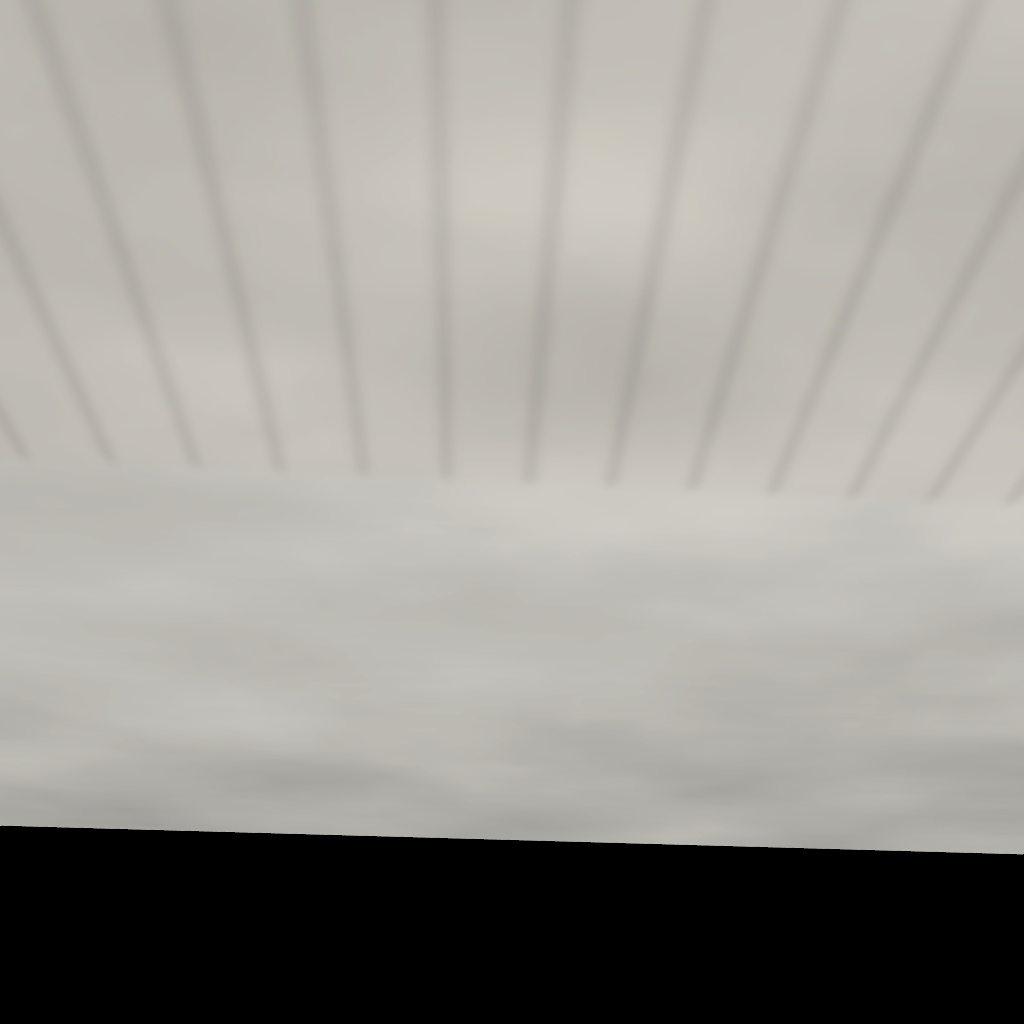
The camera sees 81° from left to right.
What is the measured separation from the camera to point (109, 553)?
113.2 cm

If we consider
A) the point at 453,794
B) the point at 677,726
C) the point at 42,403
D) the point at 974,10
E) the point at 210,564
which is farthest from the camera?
the point at 453,794

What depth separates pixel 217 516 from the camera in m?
1.072

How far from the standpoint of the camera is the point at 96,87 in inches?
26.41

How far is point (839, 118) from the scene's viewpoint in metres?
0.685

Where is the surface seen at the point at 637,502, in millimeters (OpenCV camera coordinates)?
(220, -17, 1046)

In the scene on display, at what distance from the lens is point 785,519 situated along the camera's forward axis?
42.06 inches

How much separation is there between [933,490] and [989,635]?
19.10 inches

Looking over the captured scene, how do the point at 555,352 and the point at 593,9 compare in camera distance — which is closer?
the point at 593,9

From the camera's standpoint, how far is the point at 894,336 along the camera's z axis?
0.850 meters

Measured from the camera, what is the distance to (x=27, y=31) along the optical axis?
2.099ft

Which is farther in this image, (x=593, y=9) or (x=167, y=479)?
(x=167, y=479)

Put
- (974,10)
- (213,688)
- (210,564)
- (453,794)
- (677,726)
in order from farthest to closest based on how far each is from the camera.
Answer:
(453,794)
(677,726)
(213,688)
(210,564)
(974,10)

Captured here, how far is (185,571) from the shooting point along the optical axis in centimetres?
116.2

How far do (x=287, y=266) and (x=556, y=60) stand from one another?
1.346ft

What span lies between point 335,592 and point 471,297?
66.3 centimetres

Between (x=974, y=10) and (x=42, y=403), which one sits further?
(x=42, y=403)

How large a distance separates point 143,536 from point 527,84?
97.6 cm

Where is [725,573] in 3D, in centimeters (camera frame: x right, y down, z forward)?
(41.4, 11.9, 115.6)

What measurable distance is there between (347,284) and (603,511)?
1.813ft

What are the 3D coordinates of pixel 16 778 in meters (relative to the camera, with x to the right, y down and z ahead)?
(-1.410, 0.758, 1.699)

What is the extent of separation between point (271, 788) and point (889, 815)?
6.066ft

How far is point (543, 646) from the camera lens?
1.303m
